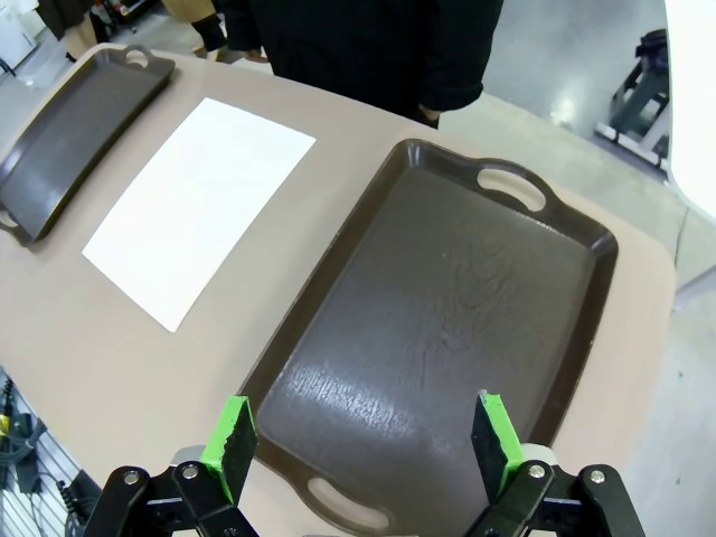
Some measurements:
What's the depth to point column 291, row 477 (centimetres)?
34.0 centimetres
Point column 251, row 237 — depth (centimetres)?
45.8 centimetres
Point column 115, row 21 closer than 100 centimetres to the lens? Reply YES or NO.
NO
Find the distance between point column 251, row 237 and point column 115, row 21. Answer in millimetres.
2922 millimetres
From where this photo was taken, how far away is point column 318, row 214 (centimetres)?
46.2 centimetres
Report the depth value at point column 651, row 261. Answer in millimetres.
419 millimetres
